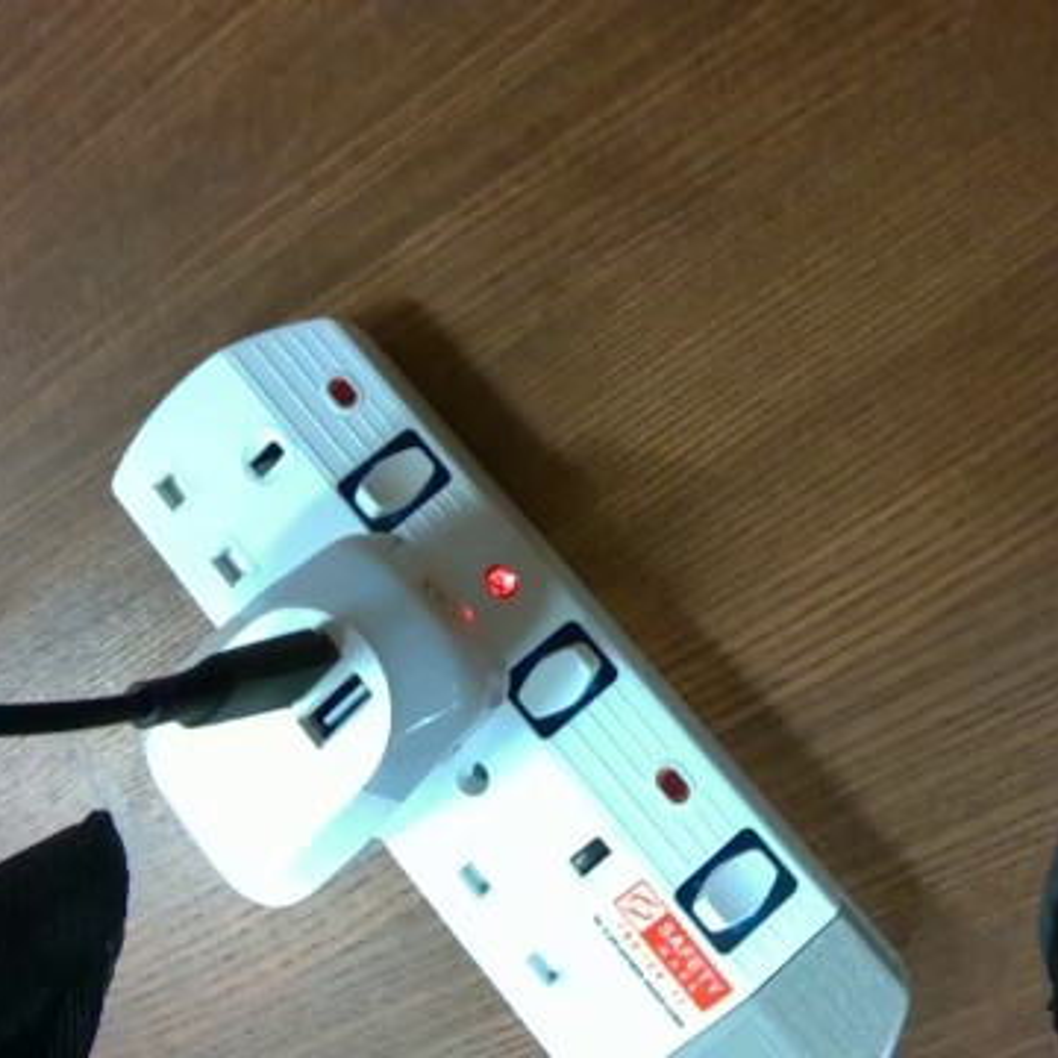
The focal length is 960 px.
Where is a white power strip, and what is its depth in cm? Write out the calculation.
Pixel: (662, 930)
Edges: (387, 842), (627, 639)
Span in pixels = √((627 - 387)² + (842 - 639)²) = 314 px
Physical span ≈ 6.7 cm
Distance from the camera = focal length × physical span / span in pixels = 960 × 6.7 / 314 = 20.5 cm
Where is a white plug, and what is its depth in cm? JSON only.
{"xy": [289, 780], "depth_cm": 16.9}
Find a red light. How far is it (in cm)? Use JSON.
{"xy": [498, 577], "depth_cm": 19.9}
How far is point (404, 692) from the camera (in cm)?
16.1
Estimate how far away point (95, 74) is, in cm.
24.5
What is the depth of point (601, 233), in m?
0.213
